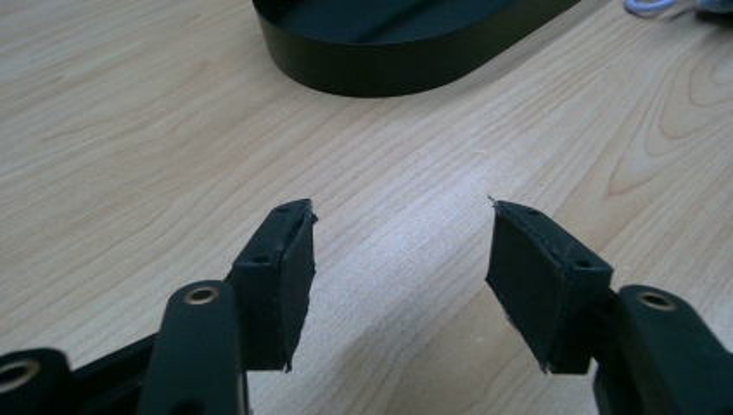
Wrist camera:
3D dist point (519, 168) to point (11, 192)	24.0 cm.
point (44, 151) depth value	19.7 cm.
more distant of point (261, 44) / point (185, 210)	Point (261, 44).
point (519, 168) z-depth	16.4 cm.
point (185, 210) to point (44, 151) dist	10.0 cm.
